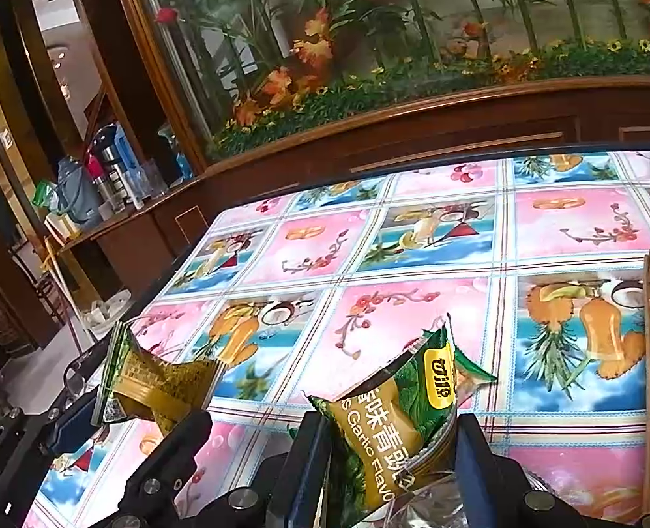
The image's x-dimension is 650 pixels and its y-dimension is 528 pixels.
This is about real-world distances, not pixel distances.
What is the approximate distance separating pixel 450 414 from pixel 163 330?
15.54 inches

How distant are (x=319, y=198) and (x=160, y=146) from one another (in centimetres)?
120.1

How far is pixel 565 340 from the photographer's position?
21.1 centimetres

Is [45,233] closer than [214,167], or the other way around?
[214,167]

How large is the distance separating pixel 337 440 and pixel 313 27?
127.9cm

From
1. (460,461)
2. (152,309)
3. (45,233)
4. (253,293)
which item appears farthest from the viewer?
(45,233)

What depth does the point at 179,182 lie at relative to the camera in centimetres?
148.3

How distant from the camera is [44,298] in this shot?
3017mm

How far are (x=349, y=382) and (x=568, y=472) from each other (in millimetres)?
150

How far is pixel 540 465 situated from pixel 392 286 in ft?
0.65

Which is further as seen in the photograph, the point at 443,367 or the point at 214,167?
the point at 214,167

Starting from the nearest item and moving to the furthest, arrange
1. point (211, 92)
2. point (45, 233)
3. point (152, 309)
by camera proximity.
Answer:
point (152, 309) → point (211, 92) → point (45, 233)

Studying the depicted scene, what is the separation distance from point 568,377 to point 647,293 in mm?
72

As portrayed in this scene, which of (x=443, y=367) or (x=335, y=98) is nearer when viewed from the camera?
(x=443, y=367)

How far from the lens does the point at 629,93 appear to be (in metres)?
0.85

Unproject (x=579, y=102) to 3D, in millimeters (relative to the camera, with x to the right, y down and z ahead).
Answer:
(709, -503, 927)

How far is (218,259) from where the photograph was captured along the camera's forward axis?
0.54 m

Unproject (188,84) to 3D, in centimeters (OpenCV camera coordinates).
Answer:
(-53.5, -69.1, 136.3)

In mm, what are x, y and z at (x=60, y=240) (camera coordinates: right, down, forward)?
(-1338, -163, 1701)

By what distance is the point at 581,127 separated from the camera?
37.98 inches

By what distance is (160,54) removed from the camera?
126.4 centimetres

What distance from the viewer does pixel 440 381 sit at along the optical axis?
0.11 m

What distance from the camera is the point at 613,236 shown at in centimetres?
27.1
